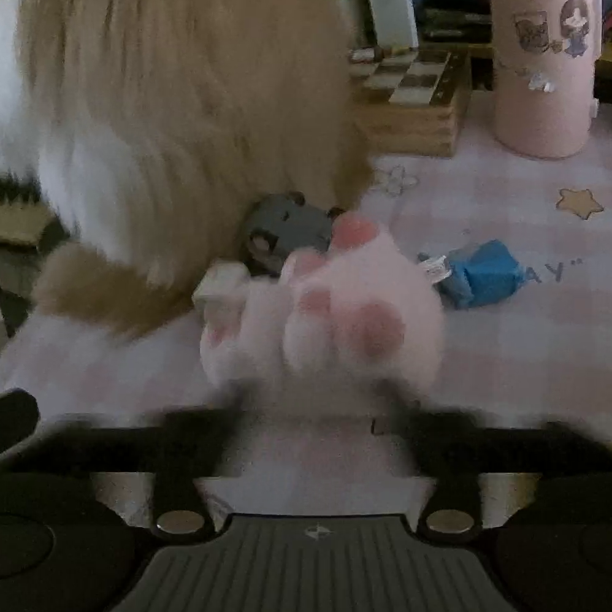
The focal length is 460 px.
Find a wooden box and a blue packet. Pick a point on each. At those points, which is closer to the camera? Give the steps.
Wooden box: pixel (411, 111), depth ≈ 32.8 cm
Blue packet: pixel (482, 275), depth ≈ 22.6 cm
Comparison: 22.6 < 32.8
Closer: blue packet
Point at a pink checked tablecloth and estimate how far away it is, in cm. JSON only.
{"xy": [547, 363], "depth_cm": 20.5}
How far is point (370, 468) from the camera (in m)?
0.191
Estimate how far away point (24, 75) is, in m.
0.206
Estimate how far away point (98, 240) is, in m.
0.263
